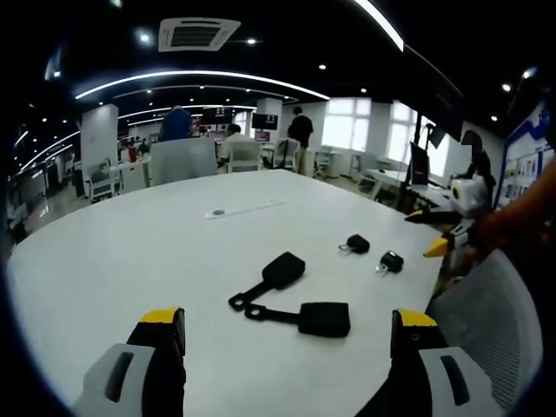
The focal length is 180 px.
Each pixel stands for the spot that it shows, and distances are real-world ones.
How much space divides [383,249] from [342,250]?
0.123m

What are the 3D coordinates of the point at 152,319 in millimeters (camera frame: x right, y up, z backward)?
(-73, -52, -70)

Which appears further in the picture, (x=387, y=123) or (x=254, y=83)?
(x=254, y=83)

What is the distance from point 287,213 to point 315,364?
45.9 cm

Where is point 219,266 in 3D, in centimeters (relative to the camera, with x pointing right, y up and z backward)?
(-13.3, -8.6, -33.9)

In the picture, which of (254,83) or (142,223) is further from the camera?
(254,83)

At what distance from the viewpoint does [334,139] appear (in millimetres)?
4827

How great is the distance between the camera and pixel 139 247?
0.346 meters

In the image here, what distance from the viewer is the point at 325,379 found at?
161 millimetres

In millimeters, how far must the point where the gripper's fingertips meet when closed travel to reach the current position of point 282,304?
173

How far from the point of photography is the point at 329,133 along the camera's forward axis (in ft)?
16.086

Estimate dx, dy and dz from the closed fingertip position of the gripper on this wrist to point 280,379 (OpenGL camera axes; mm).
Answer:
(-11, -129, -46)

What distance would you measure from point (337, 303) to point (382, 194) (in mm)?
2622

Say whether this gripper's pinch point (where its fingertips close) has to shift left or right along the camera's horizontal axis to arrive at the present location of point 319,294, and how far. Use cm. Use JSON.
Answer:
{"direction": "right", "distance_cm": 5.3}

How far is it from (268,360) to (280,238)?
0.981 feet

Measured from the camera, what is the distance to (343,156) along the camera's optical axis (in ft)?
15.027

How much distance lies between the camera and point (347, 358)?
188 millimetres

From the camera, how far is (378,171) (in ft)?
6.911

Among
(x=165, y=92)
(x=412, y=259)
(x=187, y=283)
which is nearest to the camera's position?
(x=187, y=283)

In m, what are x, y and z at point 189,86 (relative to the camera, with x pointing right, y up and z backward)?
(-2.603, 3.662, -3.418)

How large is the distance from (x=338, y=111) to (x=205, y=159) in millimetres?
4859

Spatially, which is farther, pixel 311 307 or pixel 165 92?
pixel 165 92

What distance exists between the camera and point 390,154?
369.9cm

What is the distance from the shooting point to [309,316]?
230mm

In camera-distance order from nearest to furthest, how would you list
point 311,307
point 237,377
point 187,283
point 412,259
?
point 237,377 < point 311,307 < point 187,283 < point 412,259

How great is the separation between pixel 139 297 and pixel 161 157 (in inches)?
38.70

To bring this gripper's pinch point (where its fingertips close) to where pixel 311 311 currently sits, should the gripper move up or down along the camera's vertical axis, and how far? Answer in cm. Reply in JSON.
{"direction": "down", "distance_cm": 6.6}
